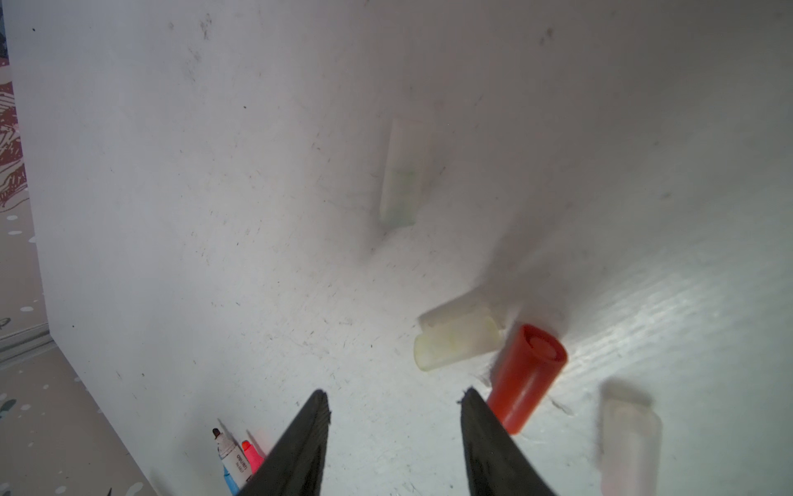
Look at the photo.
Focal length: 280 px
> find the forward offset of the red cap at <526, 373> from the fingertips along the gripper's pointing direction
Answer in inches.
0.3 inches
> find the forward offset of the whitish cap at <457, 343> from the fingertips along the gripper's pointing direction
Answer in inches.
1.2 inches
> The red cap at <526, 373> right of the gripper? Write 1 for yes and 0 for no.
1
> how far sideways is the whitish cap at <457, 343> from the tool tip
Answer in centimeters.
Right 2.7 centimeters
